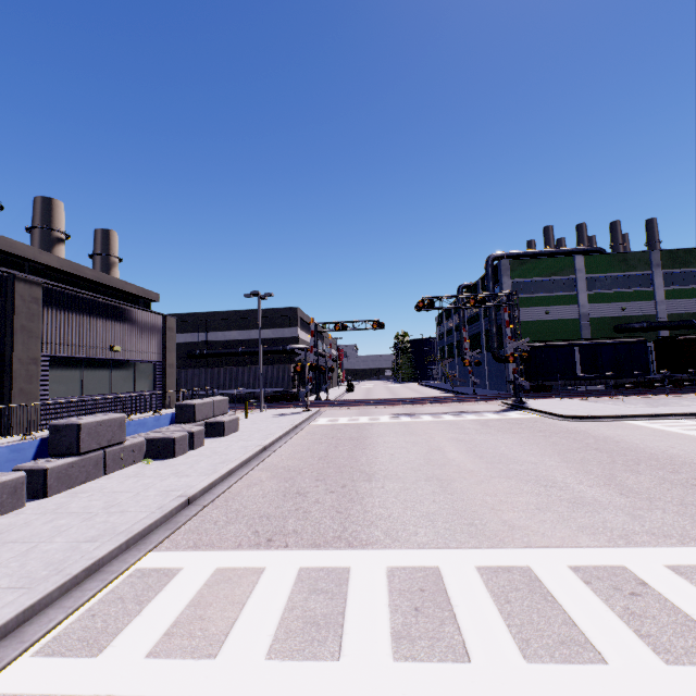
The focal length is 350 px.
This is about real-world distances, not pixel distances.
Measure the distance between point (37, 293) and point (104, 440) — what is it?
18.0 feet

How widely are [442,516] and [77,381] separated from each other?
14.0 meters

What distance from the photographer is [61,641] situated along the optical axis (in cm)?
428

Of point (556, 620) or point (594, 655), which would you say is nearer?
point (594, 655)

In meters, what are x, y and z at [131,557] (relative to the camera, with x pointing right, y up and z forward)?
(-3.81, -3.68, 6.12)

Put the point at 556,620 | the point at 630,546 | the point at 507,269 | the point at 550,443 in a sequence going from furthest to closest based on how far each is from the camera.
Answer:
the point at 507,269, the point at 550,443, the point at 630,546, the point at 556,620

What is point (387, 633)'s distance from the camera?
4.18 m

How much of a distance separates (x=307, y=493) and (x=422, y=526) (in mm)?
3466

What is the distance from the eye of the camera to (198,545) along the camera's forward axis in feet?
21.7

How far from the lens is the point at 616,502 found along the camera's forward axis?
7770 mm

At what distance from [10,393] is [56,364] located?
2074 mm

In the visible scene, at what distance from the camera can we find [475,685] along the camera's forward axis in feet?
11.3

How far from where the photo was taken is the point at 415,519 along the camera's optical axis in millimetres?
7359

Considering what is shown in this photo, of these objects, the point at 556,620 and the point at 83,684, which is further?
the point at 556,620

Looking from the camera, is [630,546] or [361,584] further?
[630,546]

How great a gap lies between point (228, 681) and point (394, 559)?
2.99 meters

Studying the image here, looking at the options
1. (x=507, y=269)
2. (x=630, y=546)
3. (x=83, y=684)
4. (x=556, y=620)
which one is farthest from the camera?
(x=507, y=269)

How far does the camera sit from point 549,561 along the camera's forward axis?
555 cm

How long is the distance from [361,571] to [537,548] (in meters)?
3.08

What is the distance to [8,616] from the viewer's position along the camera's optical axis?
434 cm

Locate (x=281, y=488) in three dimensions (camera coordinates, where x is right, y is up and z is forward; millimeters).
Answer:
(-1871, -3939, 9734)

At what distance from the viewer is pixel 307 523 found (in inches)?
290

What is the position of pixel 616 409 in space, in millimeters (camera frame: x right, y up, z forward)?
(16417, -3763, 21312)
